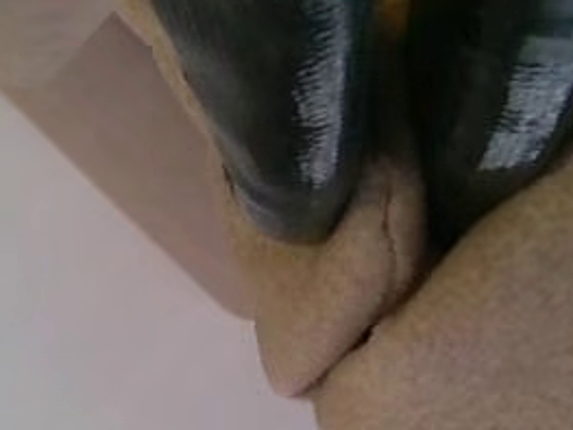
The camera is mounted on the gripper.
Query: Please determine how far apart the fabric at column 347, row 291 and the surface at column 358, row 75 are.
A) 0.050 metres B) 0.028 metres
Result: B)
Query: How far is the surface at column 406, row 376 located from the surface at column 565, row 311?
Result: 0.019 metres
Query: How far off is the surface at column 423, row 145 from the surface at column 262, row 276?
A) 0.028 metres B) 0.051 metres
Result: A)
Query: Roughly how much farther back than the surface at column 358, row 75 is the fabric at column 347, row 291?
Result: 0.022 metres
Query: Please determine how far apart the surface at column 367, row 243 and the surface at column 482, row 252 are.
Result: 0.011 metres
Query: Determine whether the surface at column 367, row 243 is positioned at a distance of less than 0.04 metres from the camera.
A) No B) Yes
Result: A)
